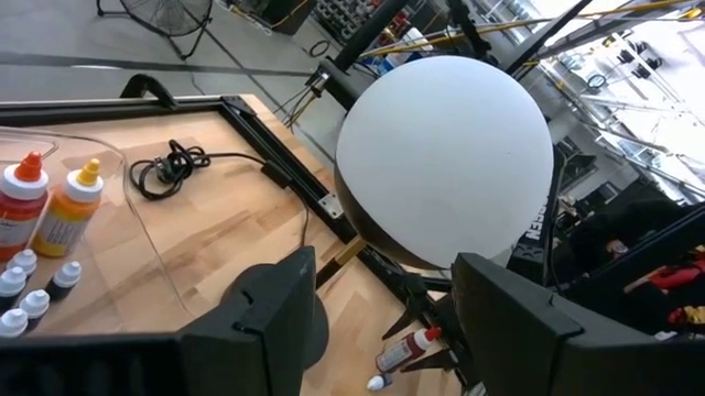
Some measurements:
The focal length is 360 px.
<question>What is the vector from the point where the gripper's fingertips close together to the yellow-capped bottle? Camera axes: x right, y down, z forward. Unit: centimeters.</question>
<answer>(-25.6, -1.9, 19.9)</answer>
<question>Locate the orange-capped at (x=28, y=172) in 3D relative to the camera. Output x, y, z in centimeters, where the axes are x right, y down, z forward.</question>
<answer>(-25.5, -2.3, 27.5)</answer>
